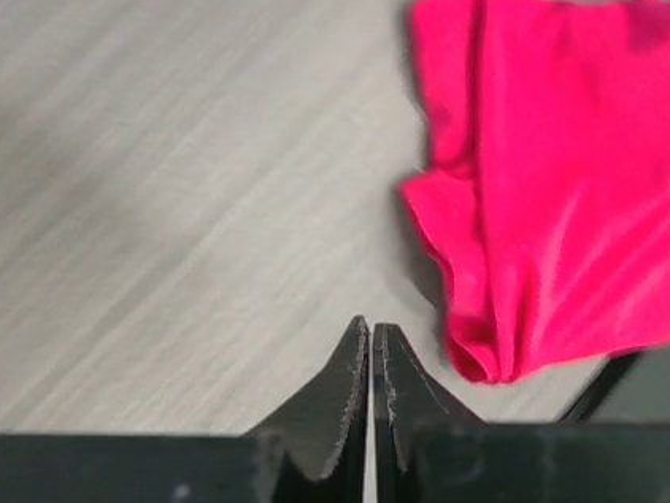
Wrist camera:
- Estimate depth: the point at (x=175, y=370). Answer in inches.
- 11.7 in
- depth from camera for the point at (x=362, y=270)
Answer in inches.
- 12.6 in
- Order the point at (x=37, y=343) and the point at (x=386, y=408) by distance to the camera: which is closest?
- the point at (x=386, y=408)
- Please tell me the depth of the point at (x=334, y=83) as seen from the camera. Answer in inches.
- 11.9 in
